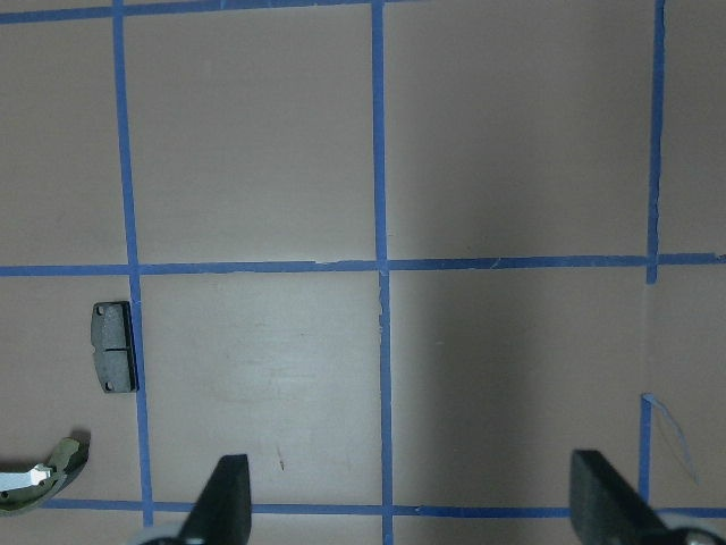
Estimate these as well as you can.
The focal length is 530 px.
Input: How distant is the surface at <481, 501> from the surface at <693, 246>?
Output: 12.0 inches
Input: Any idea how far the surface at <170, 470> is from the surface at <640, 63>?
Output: 22.8 inches
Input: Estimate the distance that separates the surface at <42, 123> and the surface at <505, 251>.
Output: 17.8 inches
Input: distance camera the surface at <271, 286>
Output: 19.6 inches
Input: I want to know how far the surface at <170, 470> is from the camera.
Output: 20.6 inches
